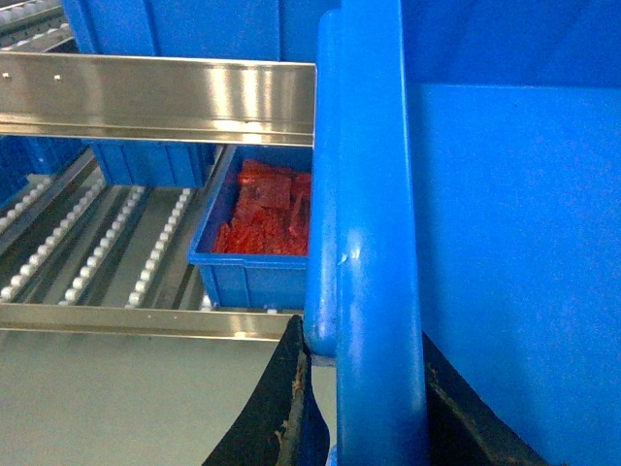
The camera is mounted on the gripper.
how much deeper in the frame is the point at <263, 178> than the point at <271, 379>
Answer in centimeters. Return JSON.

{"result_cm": 88.1}

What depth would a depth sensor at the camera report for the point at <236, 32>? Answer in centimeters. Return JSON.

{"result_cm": 41.9}

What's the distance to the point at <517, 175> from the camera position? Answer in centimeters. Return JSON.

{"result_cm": 25.6}

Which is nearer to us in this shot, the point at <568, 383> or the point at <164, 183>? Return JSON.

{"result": "point at <568, 383>"}

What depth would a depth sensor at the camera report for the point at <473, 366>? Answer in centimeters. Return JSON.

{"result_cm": 20.8}

